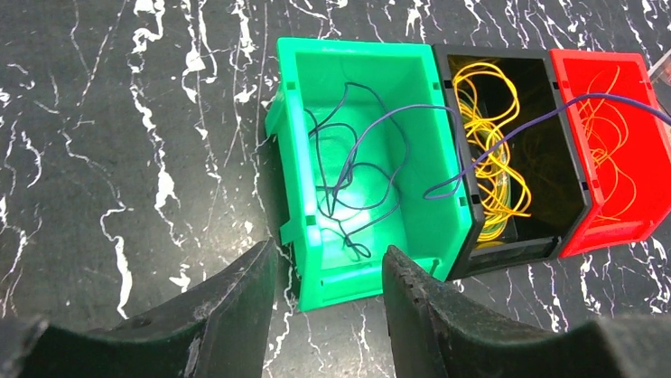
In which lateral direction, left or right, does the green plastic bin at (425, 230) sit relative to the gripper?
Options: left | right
right

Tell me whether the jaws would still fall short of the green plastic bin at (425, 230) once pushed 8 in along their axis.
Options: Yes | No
No

